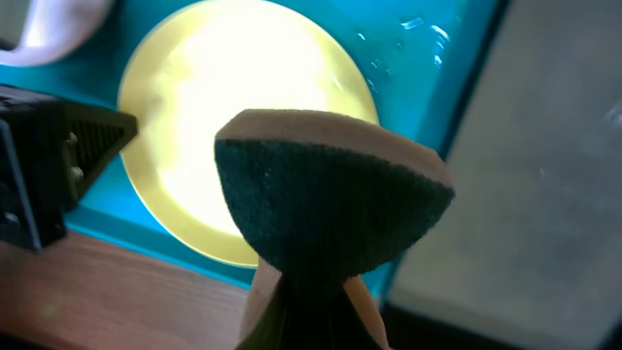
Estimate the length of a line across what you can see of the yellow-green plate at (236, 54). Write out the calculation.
Real size ≈ 18.5 cm
Opposite edges: (149, 211), (310, 20)
Apparent size = √((310 - 149)² + (211 - 20)²) = 250 px
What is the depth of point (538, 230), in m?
0.22
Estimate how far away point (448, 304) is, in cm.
25.0
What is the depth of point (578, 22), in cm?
18.4
